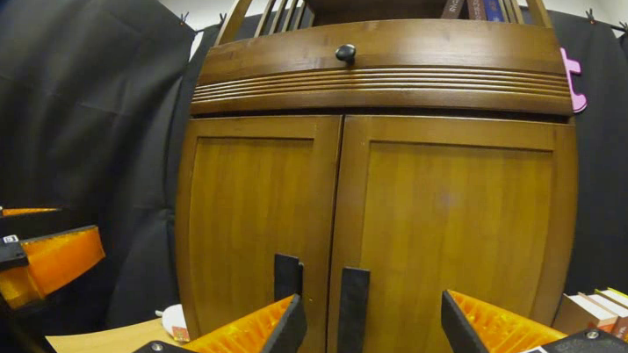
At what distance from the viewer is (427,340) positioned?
0.940 ft

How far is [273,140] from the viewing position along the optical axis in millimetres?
403

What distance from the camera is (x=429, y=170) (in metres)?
0.306

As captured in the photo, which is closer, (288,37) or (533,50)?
(533,50)

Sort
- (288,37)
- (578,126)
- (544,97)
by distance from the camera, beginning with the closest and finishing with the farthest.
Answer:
(544,97) → (288,37) → (578,126)

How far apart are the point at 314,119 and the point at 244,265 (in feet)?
0.878

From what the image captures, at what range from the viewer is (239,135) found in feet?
1.392

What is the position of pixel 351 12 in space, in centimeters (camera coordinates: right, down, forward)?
(10.5, -64.9, 82.7)

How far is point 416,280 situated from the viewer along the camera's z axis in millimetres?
301

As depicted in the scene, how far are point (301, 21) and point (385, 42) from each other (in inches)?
24.68

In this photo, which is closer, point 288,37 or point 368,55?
point 368,55

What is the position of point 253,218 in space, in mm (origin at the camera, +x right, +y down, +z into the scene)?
(-91, 69, 405)

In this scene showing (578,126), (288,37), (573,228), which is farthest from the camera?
(578,126)

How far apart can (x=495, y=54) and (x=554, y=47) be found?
0.323ft

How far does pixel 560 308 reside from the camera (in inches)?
14.57

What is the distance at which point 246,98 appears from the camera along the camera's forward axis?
429mm

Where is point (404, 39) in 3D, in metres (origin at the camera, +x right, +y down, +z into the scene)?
(0.119, -0.220, 0.336)

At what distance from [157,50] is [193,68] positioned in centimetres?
24.8

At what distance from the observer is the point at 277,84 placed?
409 mm

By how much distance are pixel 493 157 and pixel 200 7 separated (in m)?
2.553

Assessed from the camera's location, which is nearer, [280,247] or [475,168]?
[475,168]

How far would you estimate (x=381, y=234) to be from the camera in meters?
0.325

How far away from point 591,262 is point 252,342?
3.440 ft
